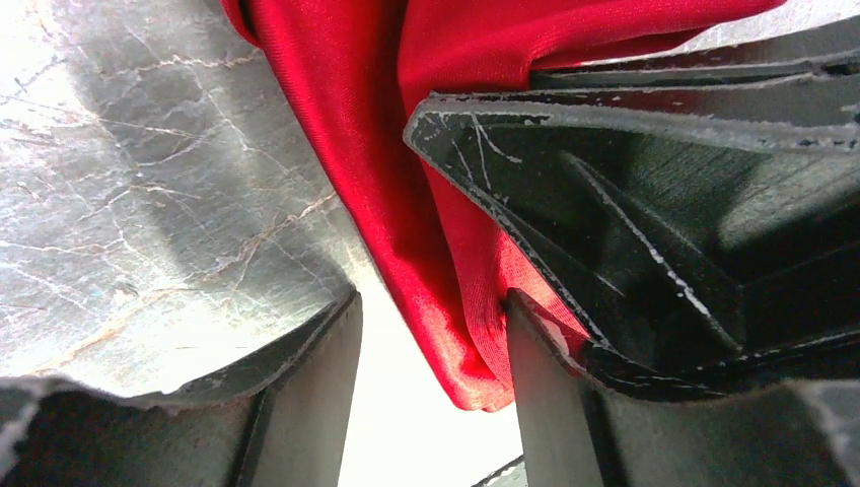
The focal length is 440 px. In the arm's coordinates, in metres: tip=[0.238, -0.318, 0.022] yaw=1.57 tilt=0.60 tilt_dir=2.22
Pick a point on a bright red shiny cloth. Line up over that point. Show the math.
Bright red shiny cloth: pixel (362, 55)
Where the gripper would land: (431, 299)
Error right in the picture: about -0.018 m
Error up in the picture: about 0.079 m
Picture right, in the arm's axes = (cos(yaw), sin(yaw)) = (cos(1.57), sin(1.57)) = (0.001, 1.000)
Picture up, in the arm's axes = (-sin(yaw), cos(yaw)) = (-1.000, 0.001)
Move = error right * picture right + error up * picture up = -0.018 * (0.001, 1.000) + 0.079 * (-1.000, 0.001) = (-0.079, -0.018) m
New position = tip + move = (0.238, -0.318) + (-0.079, -0.018) = (0.159, -0.336) m
Length of the move = sqrt((-0.079)^2 + (-0.018)^2) = 0.081 m
Lined up before the move (within 0.02 m)? 0.081 >= 0.02, so no
